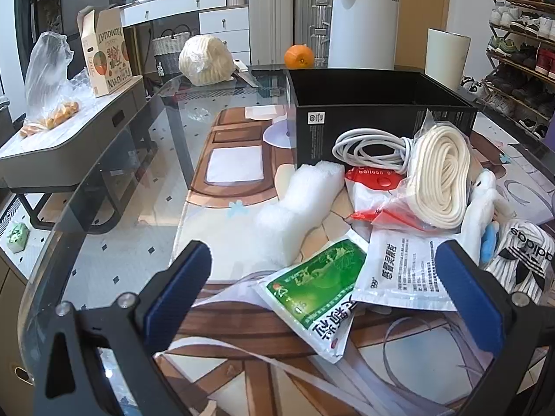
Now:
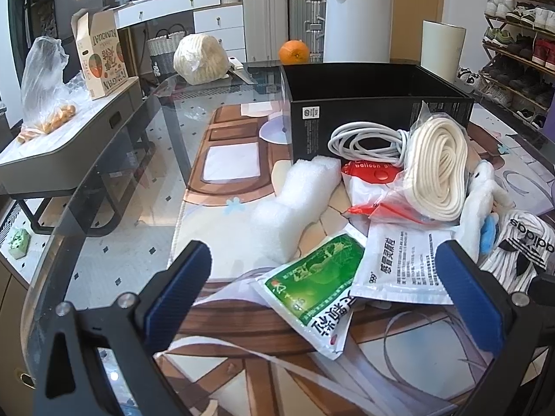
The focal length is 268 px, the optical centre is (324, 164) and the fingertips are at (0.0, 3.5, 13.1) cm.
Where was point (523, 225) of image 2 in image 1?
[523, 234]
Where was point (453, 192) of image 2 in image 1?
[455, 200]
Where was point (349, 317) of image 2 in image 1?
[349, 321]
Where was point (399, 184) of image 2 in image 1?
[402, 191]
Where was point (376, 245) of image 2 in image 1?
[377, 250]
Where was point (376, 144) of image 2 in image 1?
[380, 151]
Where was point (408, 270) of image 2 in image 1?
[409, 276]
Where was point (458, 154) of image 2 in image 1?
[461, 163]
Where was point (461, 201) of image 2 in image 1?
[462, 209]
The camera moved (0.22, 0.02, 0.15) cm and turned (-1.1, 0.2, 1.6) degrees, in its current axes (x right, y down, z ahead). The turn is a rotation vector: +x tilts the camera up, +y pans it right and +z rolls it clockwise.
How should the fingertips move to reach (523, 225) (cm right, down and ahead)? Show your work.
In image 1: (523, 234)
Lens distortion: too large to triangulate
Depth by eye ≈ 15.7 cm
Right of the camera ≈ 15.0 cm
Down from the camera ≈ 4.6 cm
From the fingertips = (right, down, depth) - fingertips = (15.0, 4.6, 15.7) - (0.0, 3.5, 13.1) = (15.0, 1.1, 2.6) cm
Between the fingers? no
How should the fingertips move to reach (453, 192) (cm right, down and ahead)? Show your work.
In image 1: (455, 200)
Lens distortion: too large to triangulate
Depth by eye ≈ 19.1 cm
Right of the camera ≈ 10.1 cm
Down from the camera ≈ 2.2 cm
From the fingertips = (right, down, depth) - fingertips = (10.1, 2.2, 19.1) - (0.0, 3.5, 13.1) = (10.1, -1.3, 6.0) cm
Between the fingers? no
